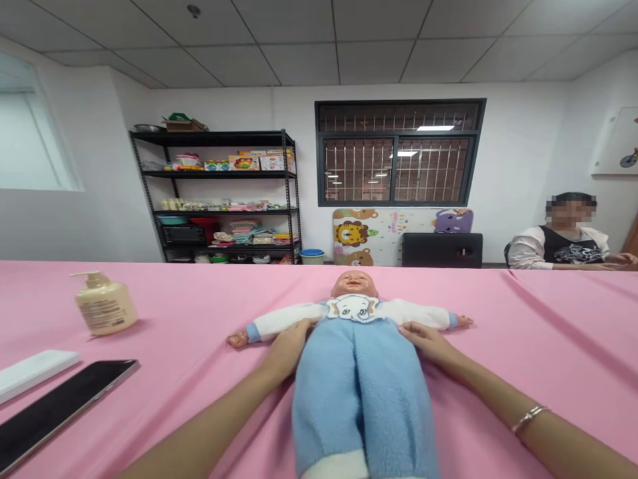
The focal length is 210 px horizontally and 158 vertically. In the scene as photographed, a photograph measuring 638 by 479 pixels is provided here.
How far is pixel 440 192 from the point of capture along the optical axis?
8.226ft

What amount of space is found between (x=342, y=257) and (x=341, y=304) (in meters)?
2.024

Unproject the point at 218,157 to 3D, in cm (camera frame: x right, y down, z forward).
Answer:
(-102.5, -113.9, 234.2)

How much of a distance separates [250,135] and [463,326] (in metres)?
2.314

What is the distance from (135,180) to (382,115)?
265.0 cm

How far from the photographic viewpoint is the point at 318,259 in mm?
2453

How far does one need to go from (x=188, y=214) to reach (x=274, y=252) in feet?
3.670

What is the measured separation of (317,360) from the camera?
0.984ft

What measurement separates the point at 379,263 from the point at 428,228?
80.5 cm

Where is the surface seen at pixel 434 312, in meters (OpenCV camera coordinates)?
(0.249, 0.209, 0.432)

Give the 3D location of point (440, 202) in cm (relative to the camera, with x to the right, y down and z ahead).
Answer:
(151.1, -61.2, 246.3)

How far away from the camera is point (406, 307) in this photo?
444mm

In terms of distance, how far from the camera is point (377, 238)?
2.360m

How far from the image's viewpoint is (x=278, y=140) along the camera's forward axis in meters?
1.902

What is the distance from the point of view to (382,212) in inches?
90.91

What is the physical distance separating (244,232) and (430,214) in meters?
2.169

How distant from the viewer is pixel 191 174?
2458 millimetres

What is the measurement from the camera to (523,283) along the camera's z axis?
61.1 cm
